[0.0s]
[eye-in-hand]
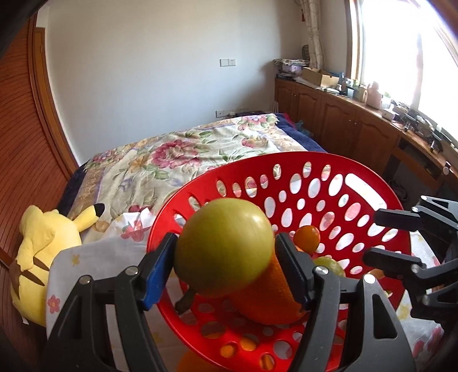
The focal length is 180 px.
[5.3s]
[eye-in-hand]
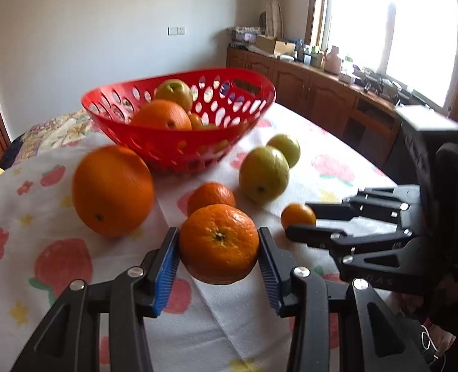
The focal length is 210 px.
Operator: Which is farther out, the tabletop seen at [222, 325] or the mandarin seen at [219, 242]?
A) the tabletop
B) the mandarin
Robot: A
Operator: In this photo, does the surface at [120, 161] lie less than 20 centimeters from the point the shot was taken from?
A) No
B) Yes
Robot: B
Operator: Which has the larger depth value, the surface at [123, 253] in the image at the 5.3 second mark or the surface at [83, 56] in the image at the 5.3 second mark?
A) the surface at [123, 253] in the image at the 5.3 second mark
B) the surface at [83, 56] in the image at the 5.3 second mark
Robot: B
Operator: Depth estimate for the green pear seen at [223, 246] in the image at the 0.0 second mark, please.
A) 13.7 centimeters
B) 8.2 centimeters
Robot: B
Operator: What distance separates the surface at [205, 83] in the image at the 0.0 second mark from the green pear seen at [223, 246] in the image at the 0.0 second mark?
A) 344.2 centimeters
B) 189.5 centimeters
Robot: B
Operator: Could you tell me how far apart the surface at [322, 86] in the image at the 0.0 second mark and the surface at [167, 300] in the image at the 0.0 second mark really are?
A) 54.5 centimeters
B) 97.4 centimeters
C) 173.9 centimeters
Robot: C
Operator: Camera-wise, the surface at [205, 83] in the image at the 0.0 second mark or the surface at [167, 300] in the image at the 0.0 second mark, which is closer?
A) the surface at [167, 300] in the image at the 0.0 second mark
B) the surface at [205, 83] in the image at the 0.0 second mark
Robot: A
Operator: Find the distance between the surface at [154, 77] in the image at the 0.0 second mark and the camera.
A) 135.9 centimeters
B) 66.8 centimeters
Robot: A
